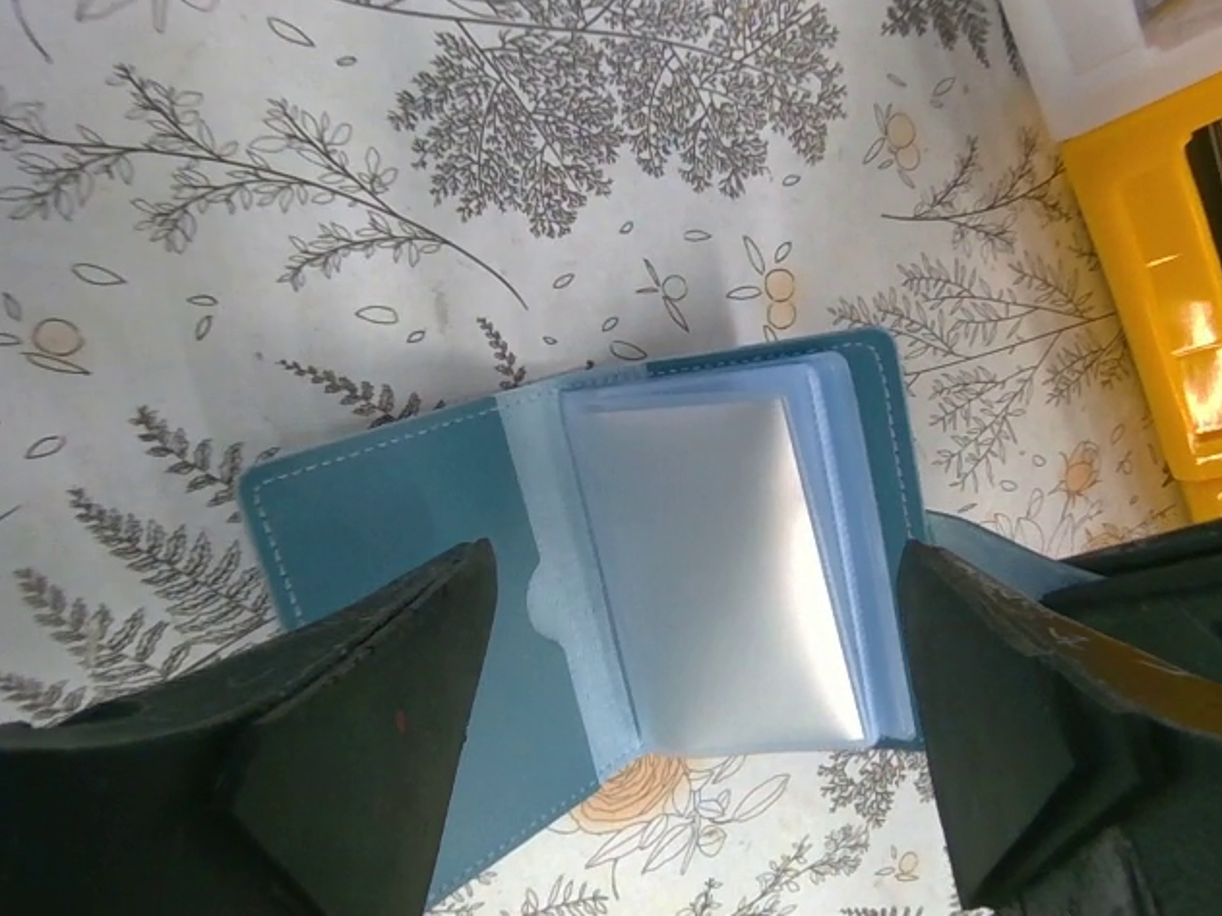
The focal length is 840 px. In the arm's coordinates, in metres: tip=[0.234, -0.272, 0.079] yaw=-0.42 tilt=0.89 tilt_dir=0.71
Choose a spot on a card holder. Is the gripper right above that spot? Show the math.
Card holder: pixel (711, 469)
Going straight down, the gripper lands at: (588, 515)
Gap right in the image ~ 0.019 m
Gap up in the image ~ 0.013 m
Image right, in the arm's axes = (cos(yaw), sin(yaw)) = (cos(-0.42), sin(-0.42)) = (0.913, -0.408)
Image up, in the arm's axes = (-sin(yaw), cos(yaw)) = (0.408, 0.913)
Move = gap right * image right + gap up * image up = 0.019 * (0.913, -0.408) + 0.013 * (0.408, 0.913) = (0.023, 0.004) m
Target = tip + move = (0.234, -0.272) + (0.023, 0.004) = (0.257, -0.268) m
Length of the move = sqrt(0.023**2 + 0.004**2) = 0.023 m
Lined up (within 0.02 m)? 0.023 >= 0.02, so no
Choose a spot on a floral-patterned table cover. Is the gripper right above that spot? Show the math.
Floral-patterned table cover: pixel (289, 210)
Going straight down, the gripper lands at: (588, 515)
Gap right in the image ~ -0.063 m
Gap up in the image ~ 0.069 m
Image right, in the arm's axes = (cos(yaw), sin(yaw)) = (cos(-0.42), sin(-0.42)) = (0.913, -0.408)
Image up, in the arm's axes = (-sin(yaw), cos(yaw)) = (0.408, 0.913)
Move = gap right * image right + gap up * image up = -0.063 * (0.913, -0.408) + 0.069 * (0.408, 0.913) = (-0.029, 0.089) m
Target = tip + move = (0.234, -0.272) + (-0.029, 0.089) = (0.205, -0.183) m
Length of the move = sqrt((-0.029)**2 + 0.089**2) = 0.094 m
Lined up (within 0.02 m)? 0.094 >= 0.02, so no
